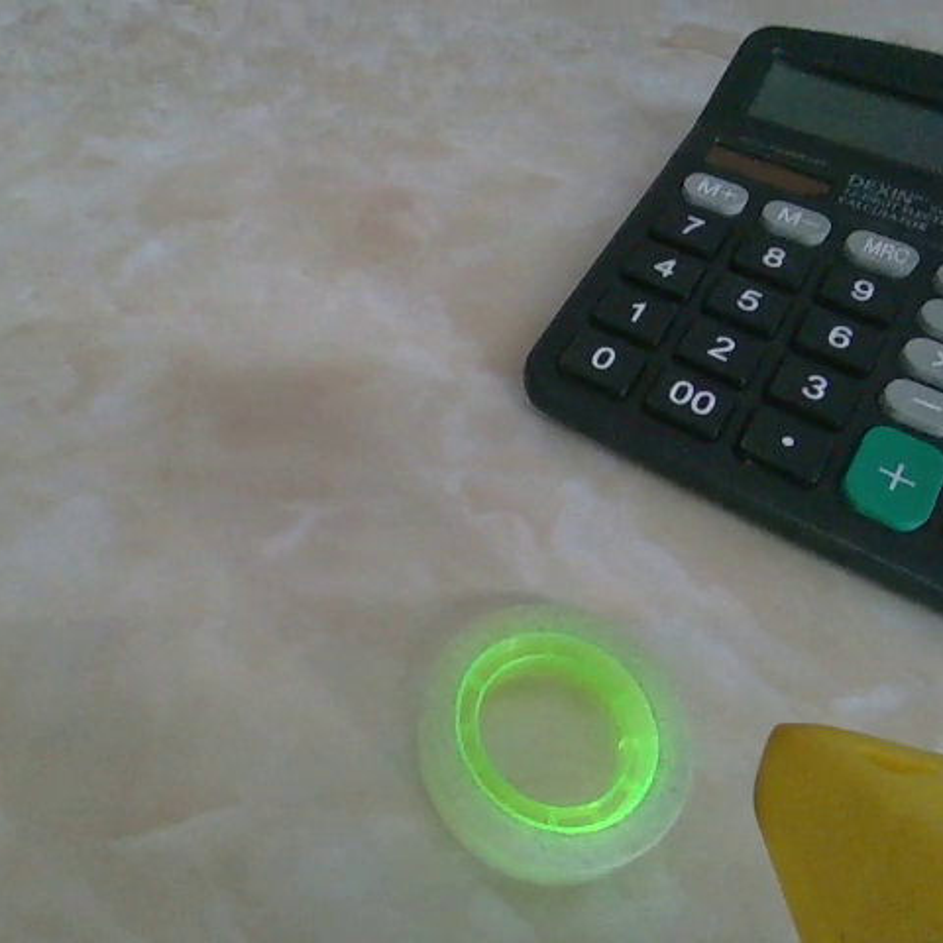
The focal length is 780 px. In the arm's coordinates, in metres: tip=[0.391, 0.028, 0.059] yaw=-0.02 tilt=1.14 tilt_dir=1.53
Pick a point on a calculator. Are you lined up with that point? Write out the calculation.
Calculator: at (849, 354)
Going straight down, the gripper lands at: (357, 857)
Gap right in the image: about 0.111 m
Gap up in the image: about 0.101 m
Image right, in the arm's axes = (cos(yaw), sin(yaw)) = (cos(-0.02), sin(-0.02)) = (1.000, -0.020)
Image up, in the arm's axes = (-sin(yaw), cos(yaw)) = (0.020, 1.000)
Move = gap right * image right + gap up * image up = 0.111 * (1.000, -0.020) + 0.101 * (0.020, 1.000) = (0.113, 0.099) m
Goal = tip + move = (0.391, 0.028) + (0.113, 0.099) = (0.504, 0.127) m
Distance to move = sqrt(0.113^2 + 0.099^2) = 0.150 m
Lined up (within 0.02 m)? 0.150 >= 0.02, so no
